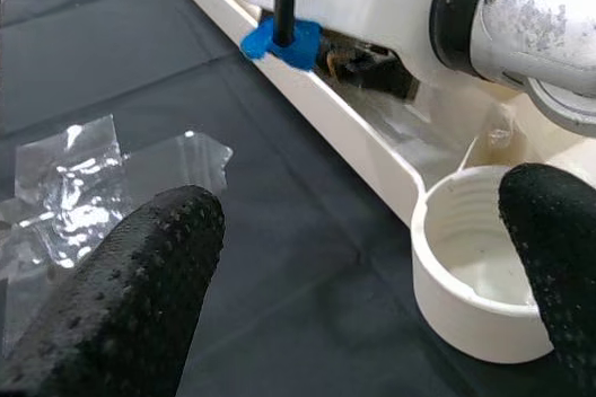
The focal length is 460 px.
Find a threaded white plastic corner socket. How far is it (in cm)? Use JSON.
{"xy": [476, 278], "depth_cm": 18.1}
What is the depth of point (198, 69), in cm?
34.3
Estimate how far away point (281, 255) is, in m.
0.207
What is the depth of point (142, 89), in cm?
33.1
